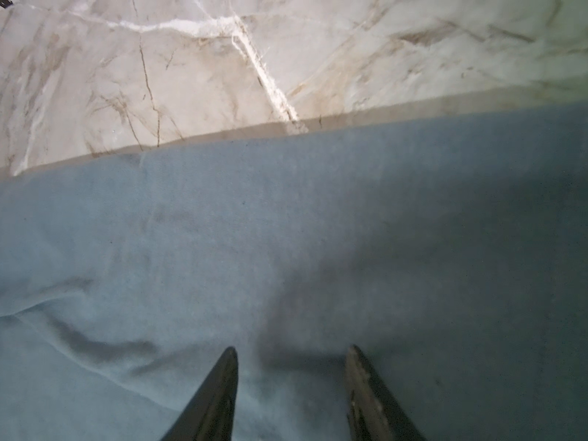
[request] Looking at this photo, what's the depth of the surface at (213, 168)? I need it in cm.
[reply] 13.6 cm
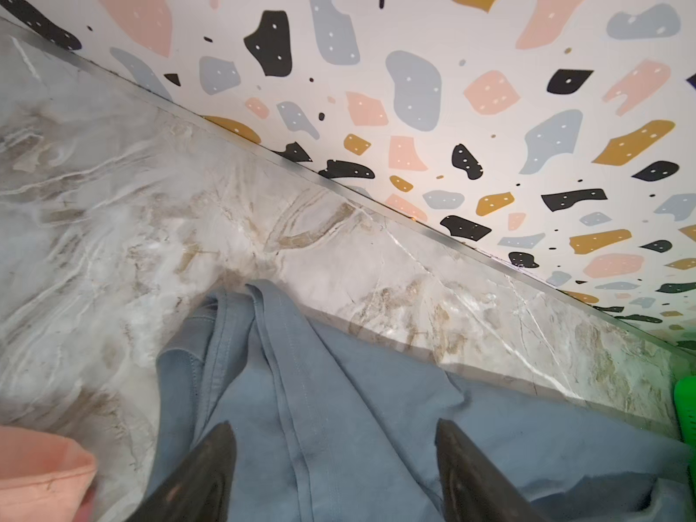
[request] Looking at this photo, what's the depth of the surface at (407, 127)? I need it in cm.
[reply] 23.7 cm
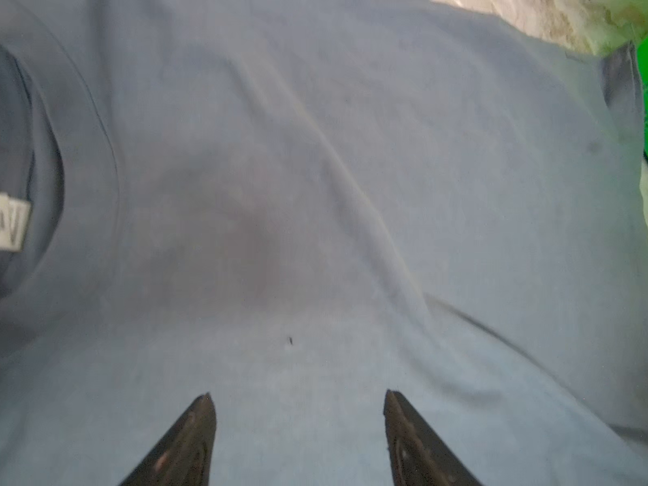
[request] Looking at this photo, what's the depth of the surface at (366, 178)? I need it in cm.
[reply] 22.6 cm
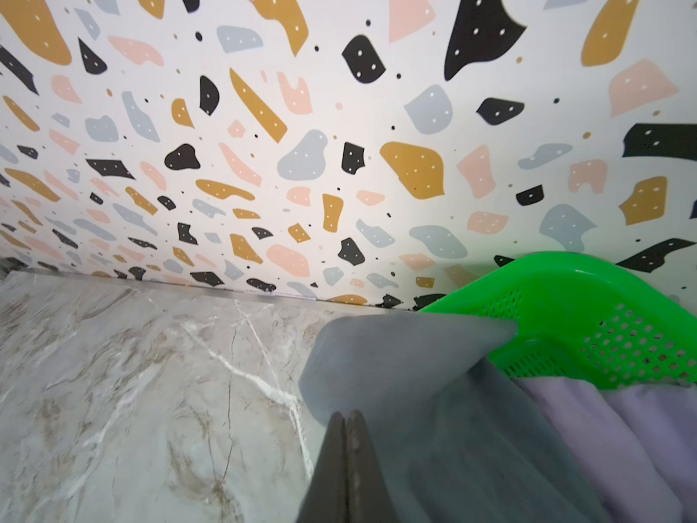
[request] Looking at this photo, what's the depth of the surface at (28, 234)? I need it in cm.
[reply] 49.9 cm
